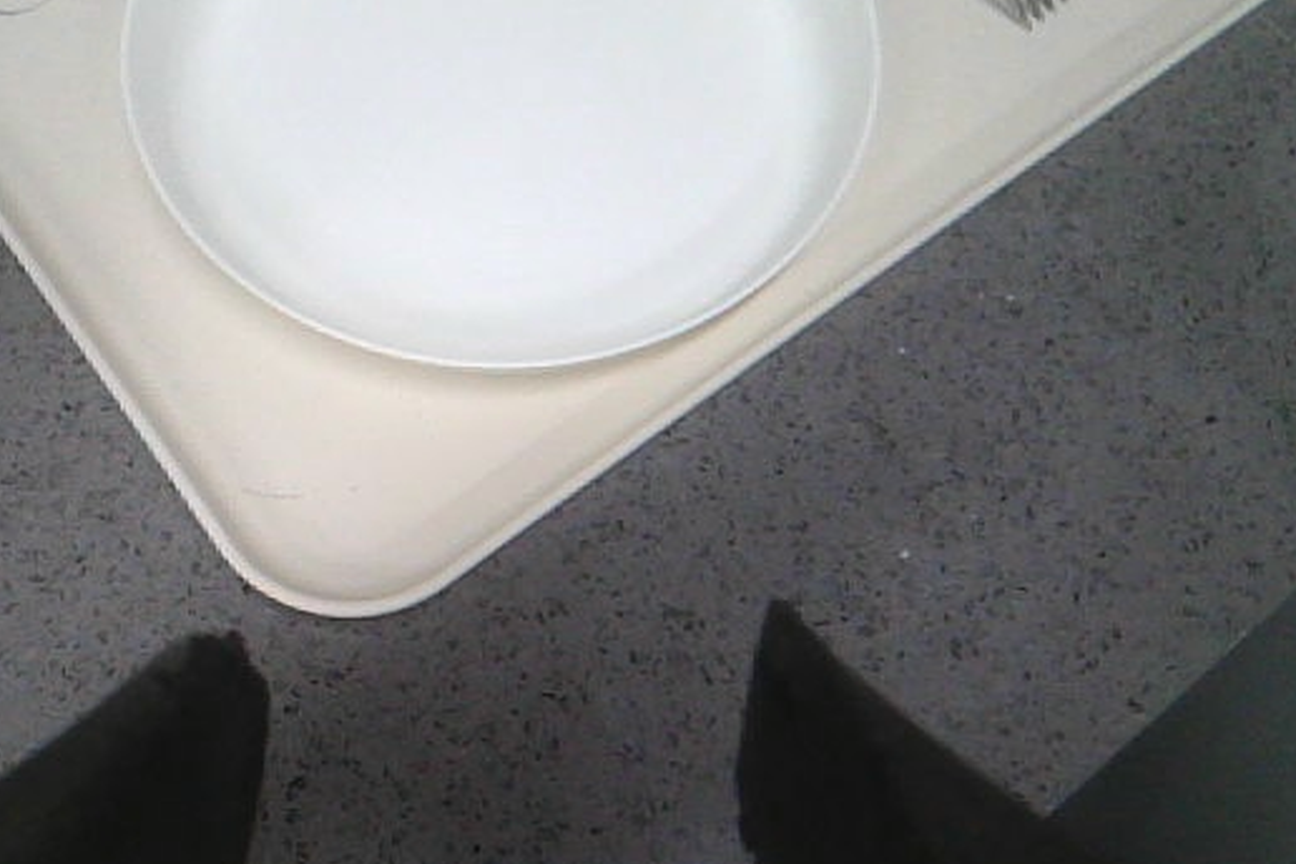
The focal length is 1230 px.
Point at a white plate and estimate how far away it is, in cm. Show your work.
Location: (498, 134)
Edge pixels: (134, 133), (865, 133)
Size in the image = 865 − 134 = 731 px
Physical size ≈ 17.6 cm
Depth = focal length × physical size ÷ size in the image = 1230 × 17.6 ÷ 731 = 29.6 cm
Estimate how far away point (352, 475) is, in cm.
28.0
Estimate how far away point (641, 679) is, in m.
0.26
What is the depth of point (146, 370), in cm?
28.9
